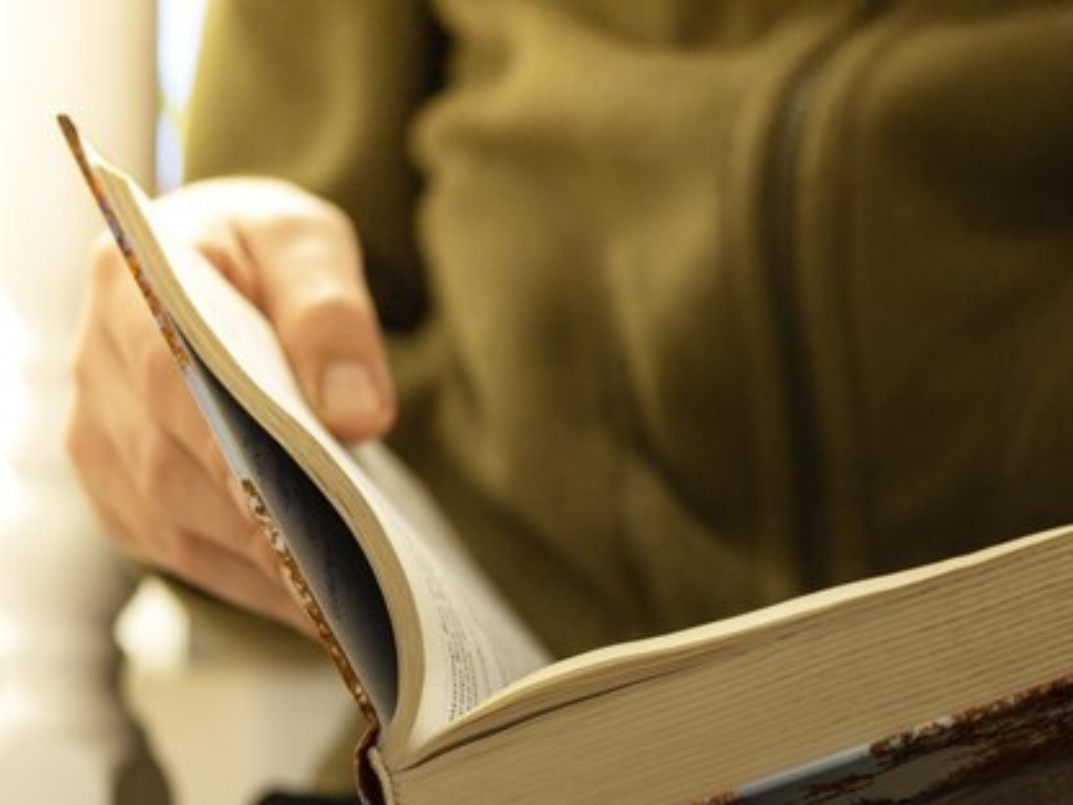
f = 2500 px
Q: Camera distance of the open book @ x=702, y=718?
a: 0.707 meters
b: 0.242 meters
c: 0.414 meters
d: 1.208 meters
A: c
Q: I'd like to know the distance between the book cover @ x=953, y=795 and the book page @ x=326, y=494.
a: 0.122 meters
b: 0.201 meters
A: a
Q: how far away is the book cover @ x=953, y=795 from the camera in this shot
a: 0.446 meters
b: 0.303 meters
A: a
